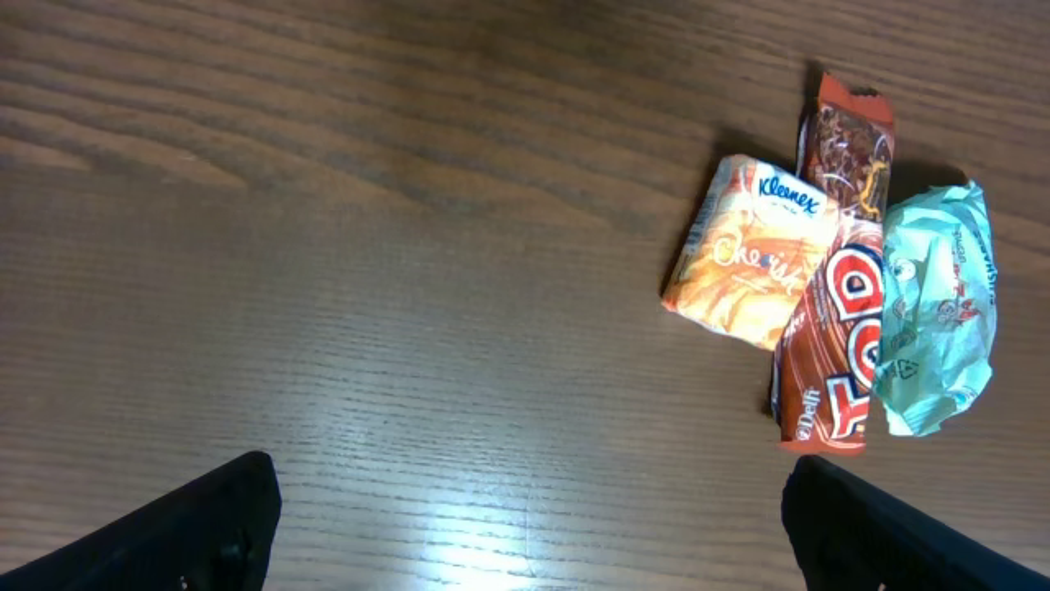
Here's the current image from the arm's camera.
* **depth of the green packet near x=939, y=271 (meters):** 0.238
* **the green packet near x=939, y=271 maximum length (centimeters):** 11.1
